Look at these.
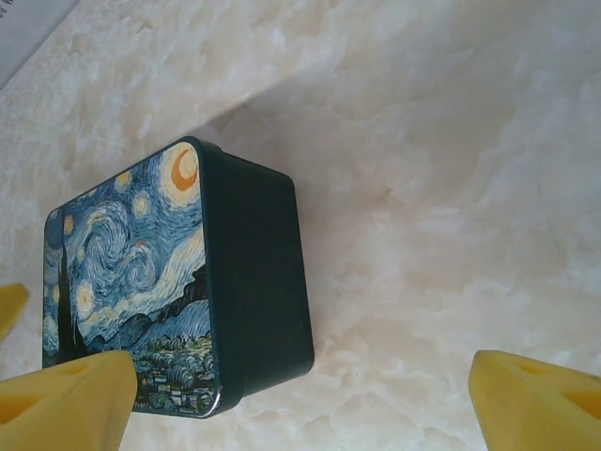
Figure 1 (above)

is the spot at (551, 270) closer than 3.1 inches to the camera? No
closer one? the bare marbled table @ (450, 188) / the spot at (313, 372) Of the bare marbled table @ (450, 188) and the spot at (313, 372), the shallower in depth is the bare marbled table @ (450, 188).
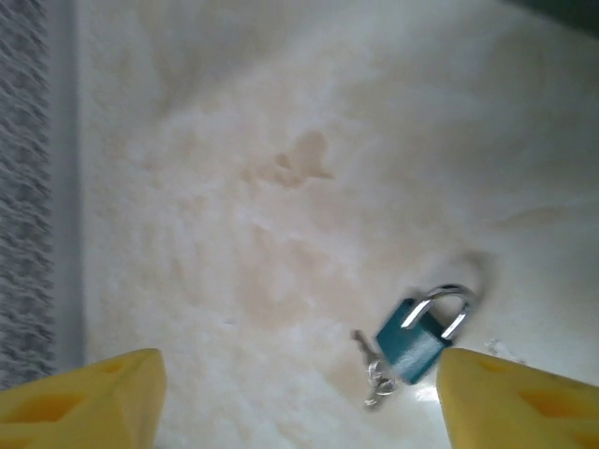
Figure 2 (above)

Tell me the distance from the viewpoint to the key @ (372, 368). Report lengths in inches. From where the picture was taken, the key @ (372, 368) is about 6.7 inches away.
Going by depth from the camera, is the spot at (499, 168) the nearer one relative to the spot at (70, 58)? Yes
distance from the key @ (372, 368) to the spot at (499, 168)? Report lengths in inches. A string stretched from the key @ (372, 368) to the spot at (499, 168) would measure 4.0 inches.
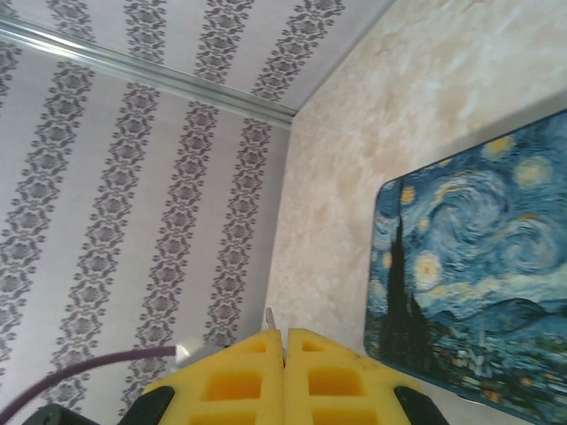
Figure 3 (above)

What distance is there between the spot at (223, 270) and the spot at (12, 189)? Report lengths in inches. The 3D distance between the spot at (223, 270) and the spot at (12, 189) comes to 17.2 inches.
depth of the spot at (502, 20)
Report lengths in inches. In camera coordinates, the spot at (502, 20) has a depth of 11.3 inches.
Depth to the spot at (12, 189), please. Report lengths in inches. The spot at (12, 189) lies at roughly 25.9 inches from the camera.
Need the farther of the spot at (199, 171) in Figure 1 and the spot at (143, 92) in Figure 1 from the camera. Comparing the spot at (199, 171) in Figure 1 with the spot at (143, 92) in Figure 1, the object at greater depth is the spot at (143, 92) in Figure 1.
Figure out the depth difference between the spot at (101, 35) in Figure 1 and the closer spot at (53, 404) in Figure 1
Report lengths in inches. Subtracting the depth of the spot at (53, 404) in Figure 1 from that of the spot at (101, 35) in Figure 1 gives 13.5 inches.
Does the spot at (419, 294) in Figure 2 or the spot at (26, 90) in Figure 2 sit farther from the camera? Of the spot at (419, 294) in Figure 2 and the spot at (26, 90) in Figure 2, the more remote from the camera is the spot at (26, 90) in Figure 2.
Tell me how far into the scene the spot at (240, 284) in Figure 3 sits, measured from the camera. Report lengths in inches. From where the picture was taken, the spot at (240, 284) in Figure 3 is about 30.5 inches away.
